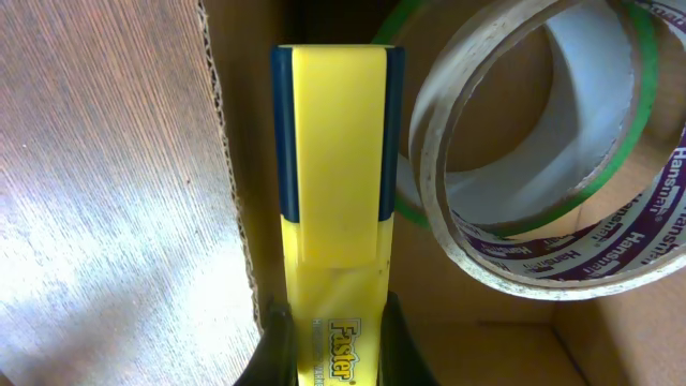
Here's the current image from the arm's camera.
**How far back from the lens is the yellow highlighter? Use mm.**
66 mm.

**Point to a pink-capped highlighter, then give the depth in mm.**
No pink-capped highlighter in view, so I can't say.

